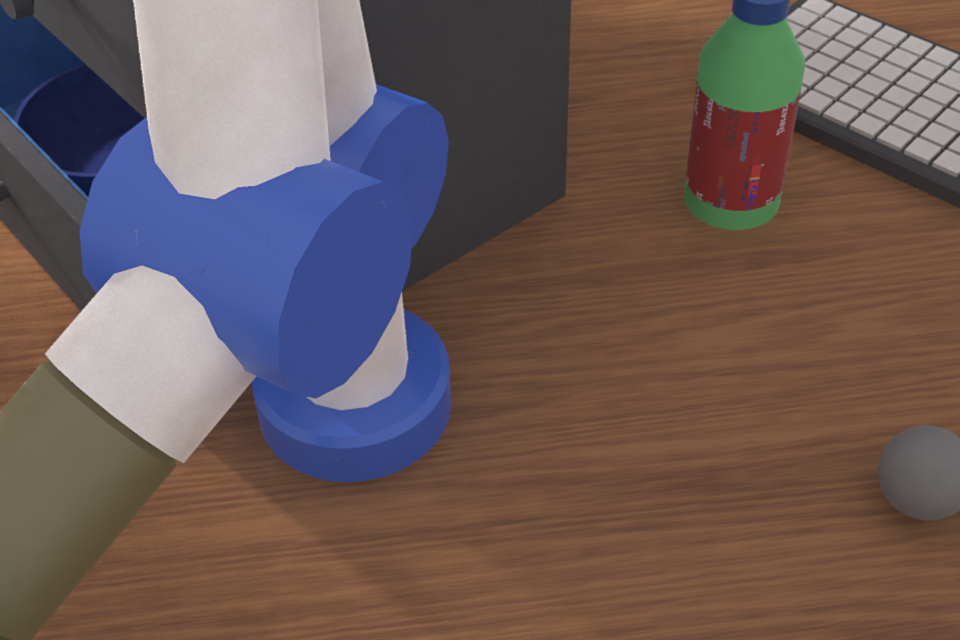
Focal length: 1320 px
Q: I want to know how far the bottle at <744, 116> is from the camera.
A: ~72.7 cm
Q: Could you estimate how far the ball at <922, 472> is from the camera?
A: ~61.1 cm
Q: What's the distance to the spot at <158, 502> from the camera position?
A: ~65.8 cm
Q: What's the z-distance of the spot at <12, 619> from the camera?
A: ~41.8 cm
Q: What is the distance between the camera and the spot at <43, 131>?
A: ~81.9 cm
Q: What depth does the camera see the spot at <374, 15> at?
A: ~62.4 cm
